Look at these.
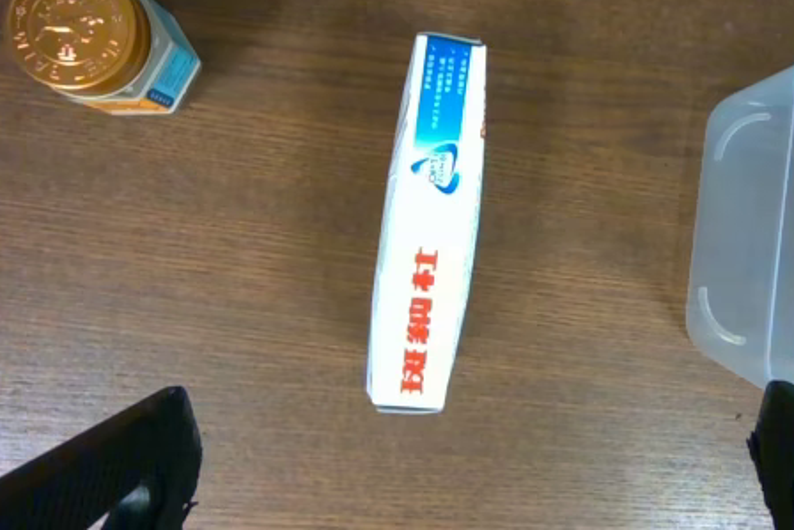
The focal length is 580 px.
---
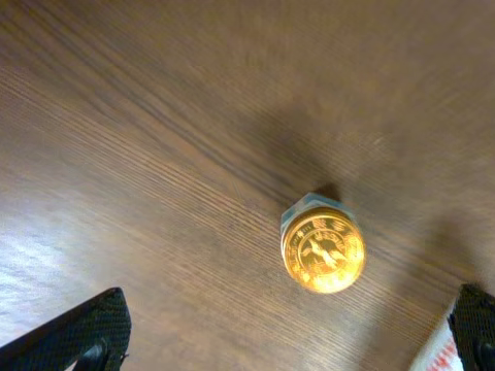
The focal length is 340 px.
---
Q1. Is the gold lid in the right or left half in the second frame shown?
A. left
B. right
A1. B.

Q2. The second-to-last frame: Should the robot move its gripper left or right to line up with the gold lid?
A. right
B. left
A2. B.

